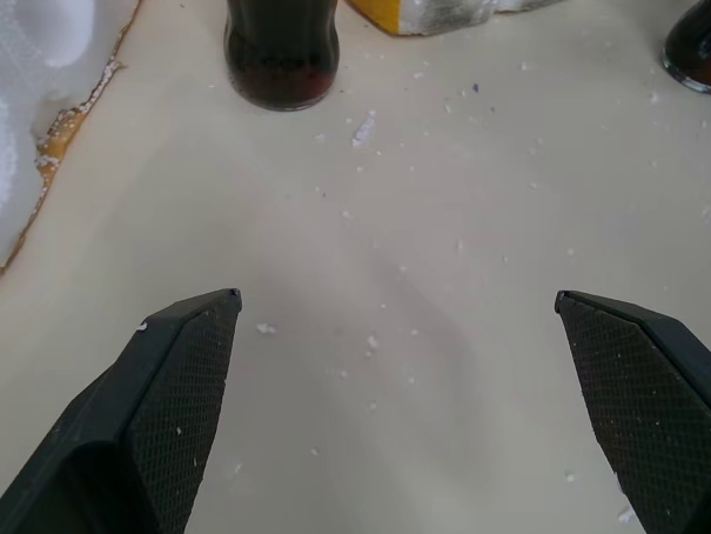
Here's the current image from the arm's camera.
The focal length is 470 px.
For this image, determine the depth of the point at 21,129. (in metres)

0.187 m.

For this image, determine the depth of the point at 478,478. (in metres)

0.157 m.

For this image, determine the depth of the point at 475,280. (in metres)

0.194 m.

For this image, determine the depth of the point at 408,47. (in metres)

0.265 m.

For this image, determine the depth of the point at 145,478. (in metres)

0.060 m.

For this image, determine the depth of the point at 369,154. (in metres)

0.223 m.

